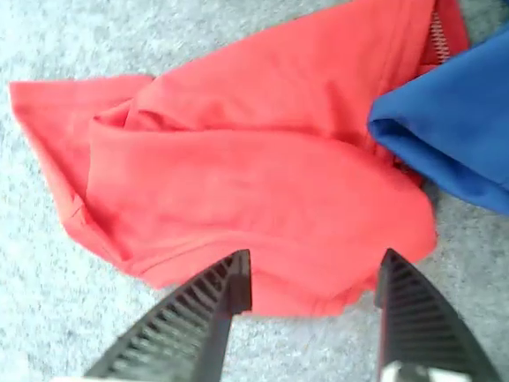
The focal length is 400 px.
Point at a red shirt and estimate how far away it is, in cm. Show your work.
Pixel: (249, 176)
Edge pixels: (232, 43), (302, 315)
Apparent span = sqrt((302 - 232)**2 + (315 - 43)**2) = 281 px
True span ~ 17.1 cm
Depth = focal length * true span / apparent span = 400 * 17.1 / 281 = 24.3 cm
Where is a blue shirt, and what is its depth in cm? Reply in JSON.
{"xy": [486, 131], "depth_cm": 18.7}
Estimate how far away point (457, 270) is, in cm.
23.7
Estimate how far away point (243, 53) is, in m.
0.235
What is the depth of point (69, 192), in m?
0.258
